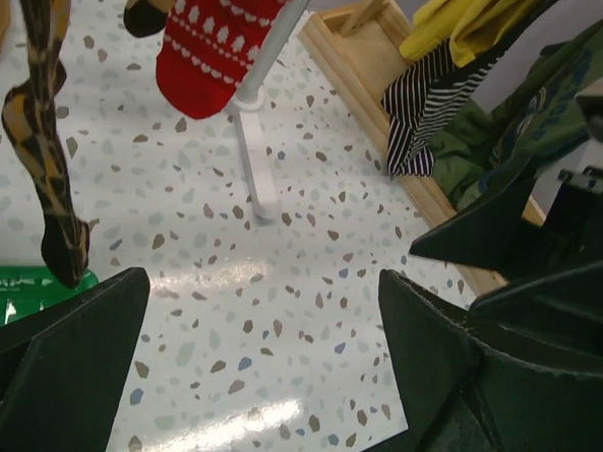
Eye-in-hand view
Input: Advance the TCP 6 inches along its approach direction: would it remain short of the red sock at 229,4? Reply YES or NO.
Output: YES
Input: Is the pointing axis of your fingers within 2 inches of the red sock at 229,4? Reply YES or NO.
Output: YES
